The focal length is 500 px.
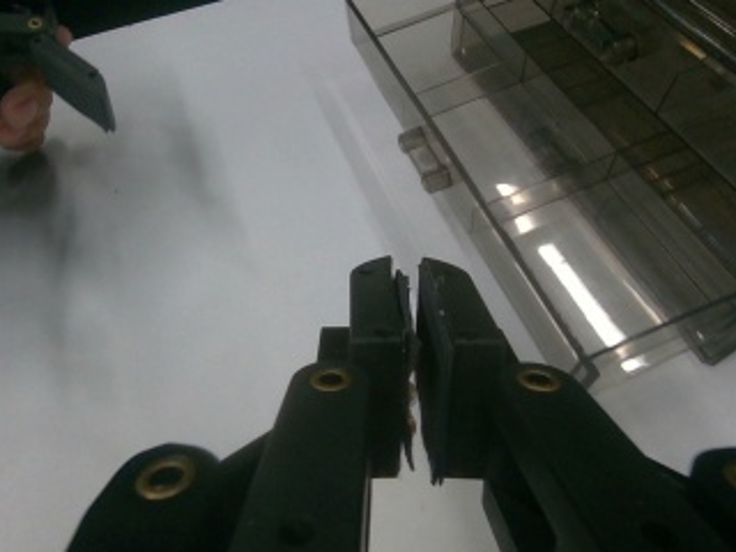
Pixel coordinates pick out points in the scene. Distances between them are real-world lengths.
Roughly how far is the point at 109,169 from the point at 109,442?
16.2 centimetres

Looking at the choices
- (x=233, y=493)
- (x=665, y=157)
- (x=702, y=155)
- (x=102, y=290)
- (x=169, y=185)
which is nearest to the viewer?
(x=233, y=493)

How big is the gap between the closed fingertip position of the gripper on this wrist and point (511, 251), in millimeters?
82

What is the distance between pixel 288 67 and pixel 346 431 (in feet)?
1.03

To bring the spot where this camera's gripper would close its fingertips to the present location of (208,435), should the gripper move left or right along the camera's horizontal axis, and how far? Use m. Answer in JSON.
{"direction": "left", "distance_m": 0.074}

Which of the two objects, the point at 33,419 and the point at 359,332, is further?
the point at 33,419

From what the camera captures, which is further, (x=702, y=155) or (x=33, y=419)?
(x=33, y=419)

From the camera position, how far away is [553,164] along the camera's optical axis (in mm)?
274

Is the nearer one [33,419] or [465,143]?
[33,419]

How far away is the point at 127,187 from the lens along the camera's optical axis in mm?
282

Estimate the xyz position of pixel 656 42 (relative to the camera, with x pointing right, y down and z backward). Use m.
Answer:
(0.103, -0.084, -0.180)

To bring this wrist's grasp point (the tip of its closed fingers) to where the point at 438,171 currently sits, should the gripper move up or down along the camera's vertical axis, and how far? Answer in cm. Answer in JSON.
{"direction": "up", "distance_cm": 5.1}

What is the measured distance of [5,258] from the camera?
261mm

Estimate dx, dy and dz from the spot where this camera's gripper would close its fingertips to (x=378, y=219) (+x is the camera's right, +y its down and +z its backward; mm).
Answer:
(-1, -36, -150)

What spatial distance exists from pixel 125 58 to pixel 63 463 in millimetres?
268

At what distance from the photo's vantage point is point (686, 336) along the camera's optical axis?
0.548 ft

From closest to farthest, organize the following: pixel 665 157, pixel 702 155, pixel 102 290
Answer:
pixel 702 155
pixel 665 157
pixel 102 290

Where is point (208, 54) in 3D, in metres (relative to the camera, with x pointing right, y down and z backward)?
(-0.110, -0.153, -0.339)

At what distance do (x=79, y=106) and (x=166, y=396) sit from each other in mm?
130

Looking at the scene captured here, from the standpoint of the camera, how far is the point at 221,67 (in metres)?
0.33

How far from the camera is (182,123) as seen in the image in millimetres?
306

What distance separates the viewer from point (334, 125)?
0.30 metres

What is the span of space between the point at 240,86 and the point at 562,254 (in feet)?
0.73

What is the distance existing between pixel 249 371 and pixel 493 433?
0.17 meters

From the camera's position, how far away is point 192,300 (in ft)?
0.80

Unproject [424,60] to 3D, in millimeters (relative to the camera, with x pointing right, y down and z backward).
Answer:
(37, -140, -326)

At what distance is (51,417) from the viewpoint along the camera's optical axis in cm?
21.7
